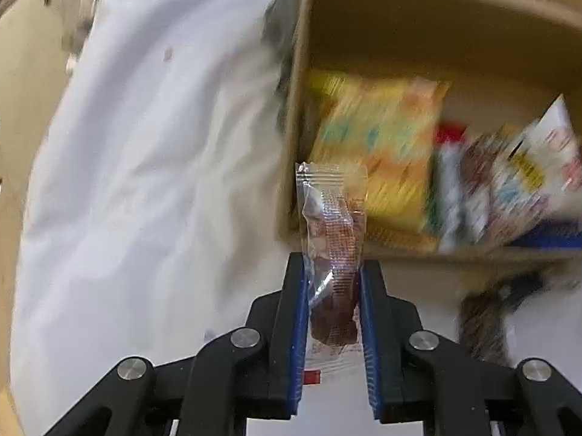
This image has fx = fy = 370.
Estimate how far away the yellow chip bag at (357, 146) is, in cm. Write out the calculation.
Physical size ≈ 6.6 cm
Opposite edges: (315, 140), (431, 157)
Size in the image = √((431 - 315)² + (157 - 140)²) = 117 px
Distance from the camera = focal length · physical size / size in the image = 370 · 6.6 / 117 = 20.9 cm
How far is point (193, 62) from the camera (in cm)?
35.0
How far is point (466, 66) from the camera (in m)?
0.324
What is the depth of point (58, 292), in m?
0.236
